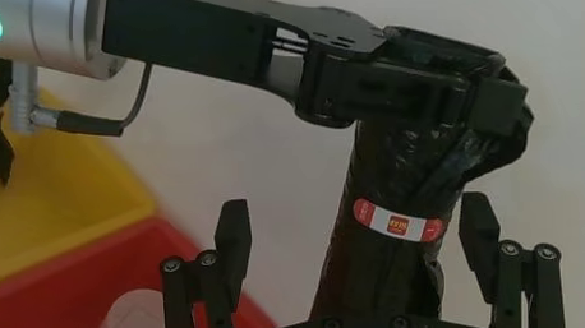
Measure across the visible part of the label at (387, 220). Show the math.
Actual size ~ 3.6 cm
Opposite edges: (352, 211), (441, 235)
Size in pixels = sqrt((441 - 352)**2 + (235 - 211)**2) = 92 px
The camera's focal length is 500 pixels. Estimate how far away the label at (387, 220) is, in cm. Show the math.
Depth = focal length * actual size / size in pixels = 500 * 3.6 / 92 = 19.6 cm
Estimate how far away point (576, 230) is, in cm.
28.7
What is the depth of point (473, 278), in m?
0.320
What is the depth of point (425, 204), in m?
0.187
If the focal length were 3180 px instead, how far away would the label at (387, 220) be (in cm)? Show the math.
Depth = focal length * actual size / size in pixels = 3180 * 3.6 / 92 = 124.4 cm
